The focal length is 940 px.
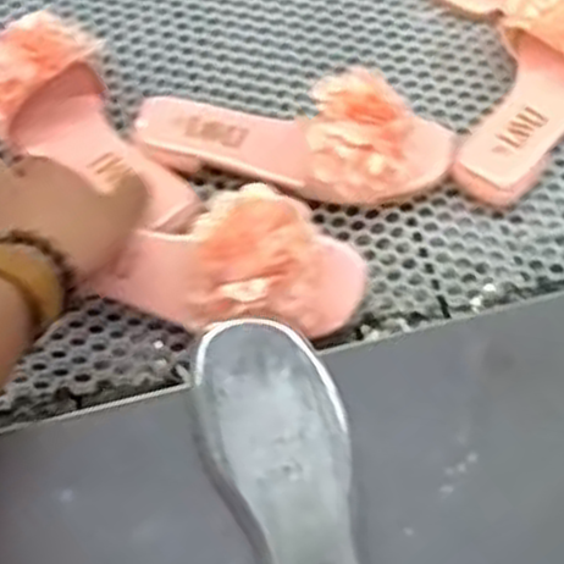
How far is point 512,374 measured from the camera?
0.583 m

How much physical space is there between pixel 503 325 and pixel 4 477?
0.318 meters

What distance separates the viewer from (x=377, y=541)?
21.91 inches

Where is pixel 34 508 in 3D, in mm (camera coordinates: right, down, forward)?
(-144, 133, 562)

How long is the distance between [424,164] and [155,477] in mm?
302

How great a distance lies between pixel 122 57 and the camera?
802 millimetres

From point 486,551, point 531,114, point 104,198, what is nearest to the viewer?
point 486,551

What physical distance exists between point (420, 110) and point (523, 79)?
85 mm

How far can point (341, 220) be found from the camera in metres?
0.702

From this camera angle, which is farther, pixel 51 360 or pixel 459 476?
pixel 51 360

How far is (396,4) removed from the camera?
0.817 meters

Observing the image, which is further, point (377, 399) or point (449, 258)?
point (449, 258)

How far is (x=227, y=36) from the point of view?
80.8cm

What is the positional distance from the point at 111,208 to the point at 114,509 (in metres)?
0.202

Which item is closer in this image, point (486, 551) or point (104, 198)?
point (486, 551)

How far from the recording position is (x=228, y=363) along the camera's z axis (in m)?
0.578

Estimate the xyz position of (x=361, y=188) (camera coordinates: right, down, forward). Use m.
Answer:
(0.058, -0.067, 0.677)

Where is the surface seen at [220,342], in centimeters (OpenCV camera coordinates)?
(-3.7, 3.7, 58.3)

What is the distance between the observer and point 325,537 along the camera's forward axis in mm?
539

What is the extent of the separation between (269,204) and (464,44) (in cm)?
28.0

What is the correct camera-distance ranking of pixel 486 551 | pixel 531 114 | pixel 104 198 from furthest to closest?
pixel 531 114 → pixel 104 198 → pixel 486 551

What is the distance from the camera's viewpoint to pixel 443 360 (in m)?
0.590

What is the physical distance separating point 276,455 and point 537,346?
0.179 metres
